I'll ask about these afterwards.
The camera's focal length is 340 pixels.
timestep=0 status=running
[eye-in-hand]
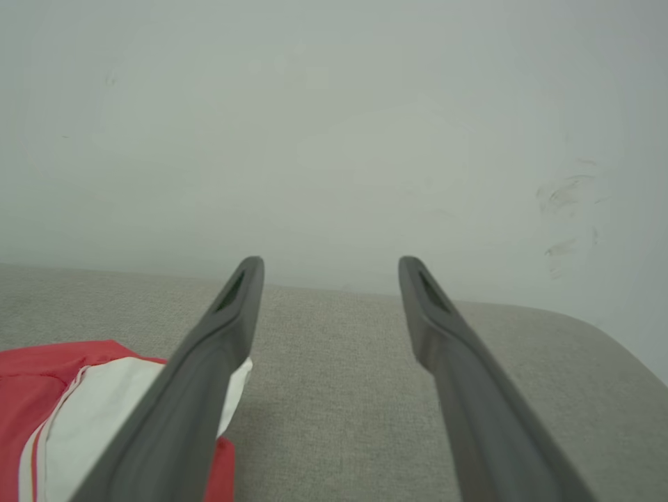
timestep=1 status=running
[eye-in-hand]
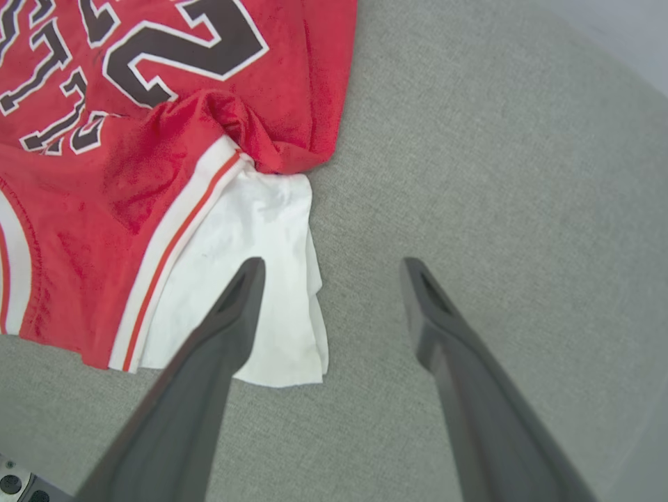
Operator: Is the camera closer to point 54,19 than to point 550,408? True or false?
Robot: true
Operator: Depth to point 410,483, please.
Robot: 23.9 centimetres
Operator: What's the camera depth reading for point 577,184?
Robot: 25.9 centimetres
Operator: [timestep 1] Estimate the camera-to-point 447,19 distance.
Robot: 25.0 centimetres
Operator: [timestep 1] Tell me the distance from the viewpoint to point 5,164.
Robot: 20.1 centimetres
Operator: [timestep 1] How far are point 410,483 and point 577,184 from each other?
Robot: 25.5 centimetres
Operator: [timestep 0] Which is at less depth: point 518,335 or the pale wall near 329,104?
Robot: point 518,335
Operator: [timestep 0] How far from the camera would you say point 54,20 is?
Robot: 50.2 centimetres
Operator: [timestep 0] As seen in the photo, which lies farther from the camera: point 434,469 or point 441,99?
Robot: point 441,99
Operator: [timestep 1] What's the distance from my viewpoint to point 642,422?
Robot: 26.6 centimetres
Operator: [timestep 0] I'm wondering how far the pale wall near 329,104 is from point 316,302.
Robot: 30.8 centimetres
